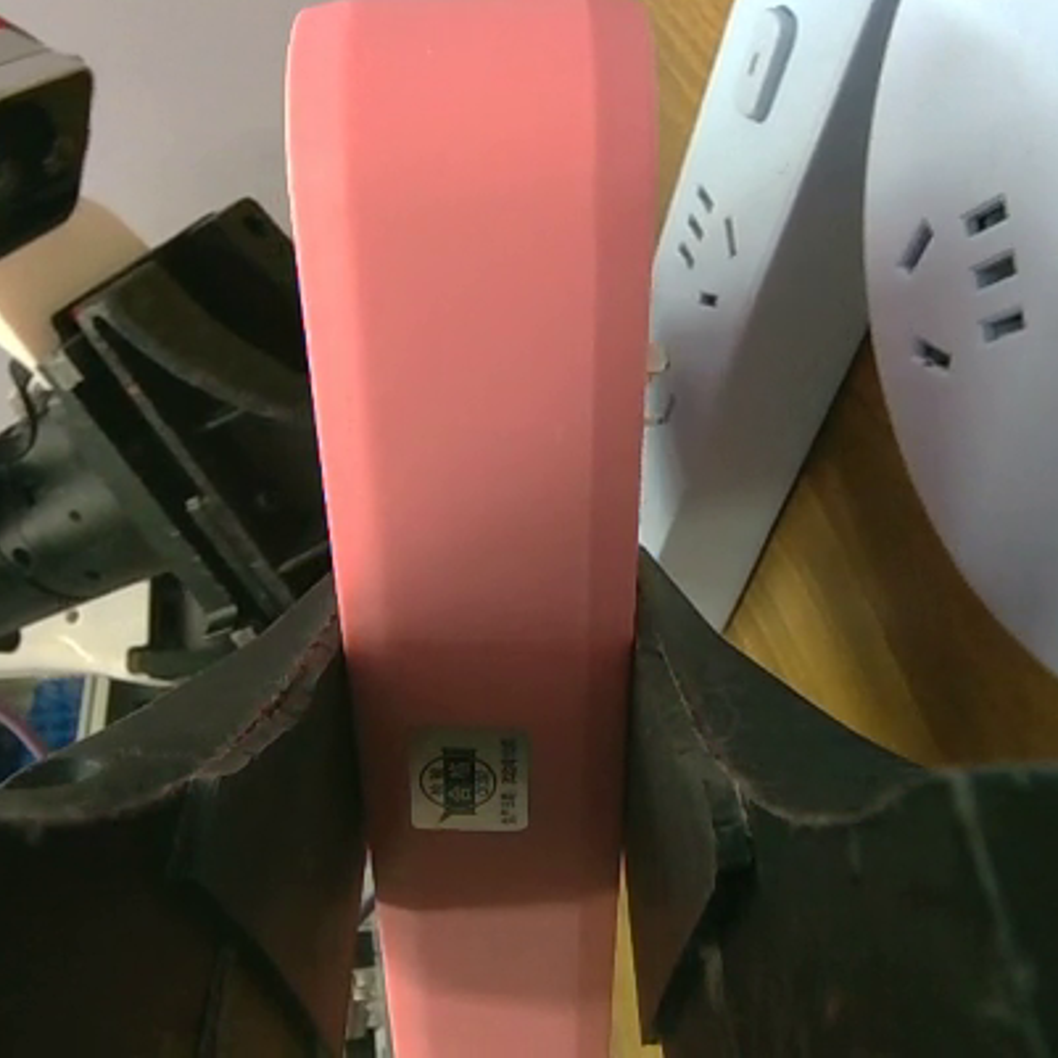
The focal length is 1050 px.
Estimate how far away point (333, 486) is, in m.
0.101
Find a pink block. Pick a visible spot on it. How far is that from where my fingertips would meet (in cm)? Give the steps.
Where the fingertips would meet: pixel (501, 567), depth ≈ 14.9 cm
Pink block: pixel (470, 127), depth ≈ 8.5 cm
Forward = object depth - fingertip depth = 8.5 - 14.9 = -6.4 cm
Right of the fingertips ≈ 0.0 cm
Down from the fingertips ≈ -4.4 cm
Straight-line distance = √(forward² + right² + down²) = √((-6.4)² + 0.0² + (-4.4)²) = 7.8 cm
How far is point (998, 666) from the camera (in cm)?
15.4
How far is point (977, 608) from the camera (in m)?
0.158
